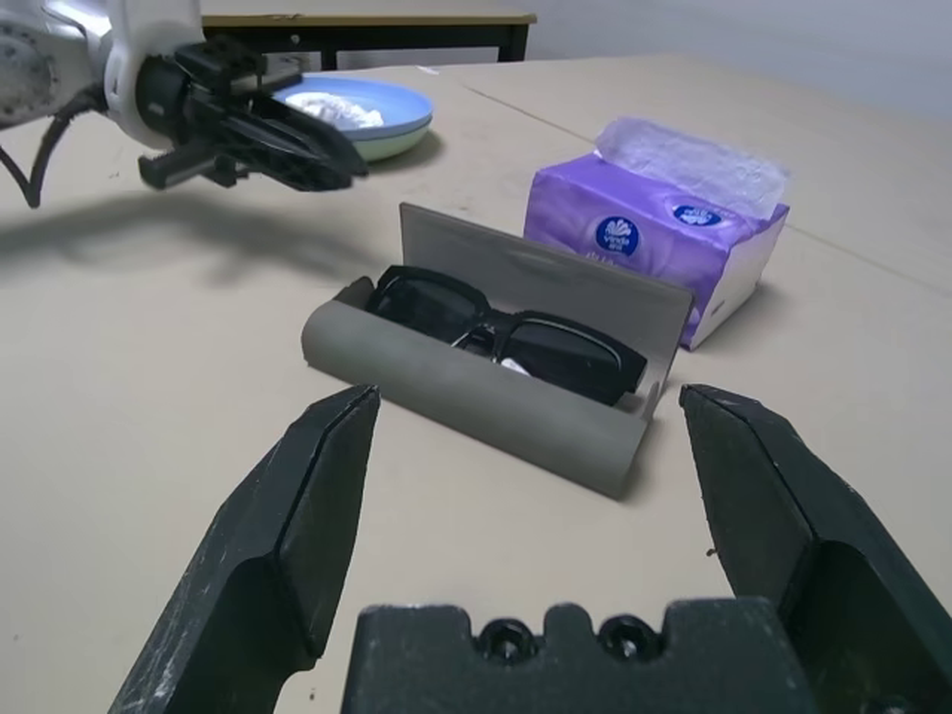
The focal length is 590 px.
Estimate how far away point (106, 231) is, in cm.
35.3
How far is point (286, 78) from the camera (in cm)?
32.9
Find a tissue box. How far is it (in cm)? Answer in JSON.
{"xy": [592, 208], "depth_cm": 32.6}
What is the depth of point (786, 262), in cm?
44.2
